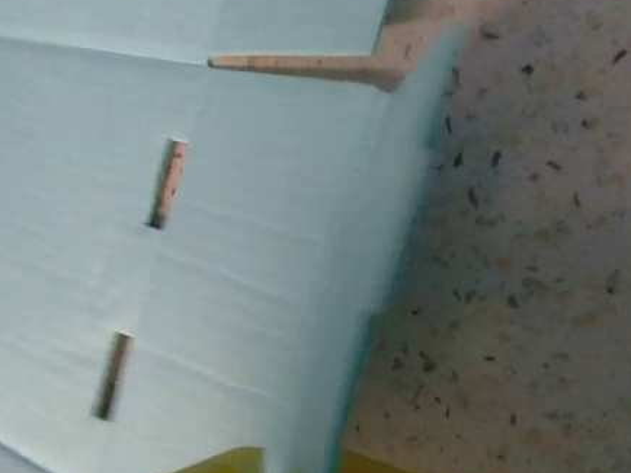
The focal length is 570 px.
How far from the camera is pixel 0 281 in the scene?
0.488 ft

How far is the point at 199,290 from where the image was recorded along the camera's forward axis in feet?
0.410

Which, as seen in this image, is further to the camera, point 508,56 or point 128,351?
point 128,351

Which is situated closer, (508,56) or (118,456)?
(508,56)

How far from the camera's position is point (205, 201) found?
0.126 meters

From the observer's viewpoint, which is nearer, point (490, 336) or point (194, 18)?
point (490, 336)

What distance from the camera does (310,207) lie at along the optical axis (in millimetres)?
116

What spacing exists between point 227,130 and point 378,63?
3.5 centimetres

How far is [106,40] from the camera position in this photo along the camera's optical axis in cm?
13.9

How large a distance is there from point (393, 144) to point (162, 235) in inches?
2.21

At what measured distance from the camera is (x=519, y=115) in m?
0.103

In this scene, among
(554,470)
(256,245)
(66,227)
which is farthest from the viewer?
(66,227)

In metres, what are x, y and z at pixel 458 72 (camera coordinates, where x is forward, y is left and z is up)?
(0.108, -0.026, 0.030)

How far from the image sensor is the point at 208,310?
124 mm

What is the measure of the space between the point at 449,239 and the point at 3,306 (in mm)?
118

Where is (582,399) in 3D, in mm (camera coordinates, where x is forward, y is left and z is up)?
(96, -44, -27)

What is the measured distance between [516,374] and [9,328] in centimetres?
12.6

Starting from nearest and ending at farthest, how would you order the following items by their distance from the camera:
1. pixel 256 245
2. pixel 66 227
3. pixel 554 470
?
pixel 554 470, pixel 256 245, pixel 66 227

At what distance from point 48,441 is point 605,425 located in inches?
4.96

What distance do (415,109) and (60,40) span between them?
0.315 ft

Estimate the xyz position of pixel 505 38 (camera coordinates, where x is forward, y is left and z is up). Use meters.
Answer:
(0.105, -0.034, 0.035)

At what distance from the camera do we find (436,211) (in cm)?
10.7

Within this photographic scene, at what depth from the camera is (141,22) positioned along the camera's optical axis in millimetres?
136
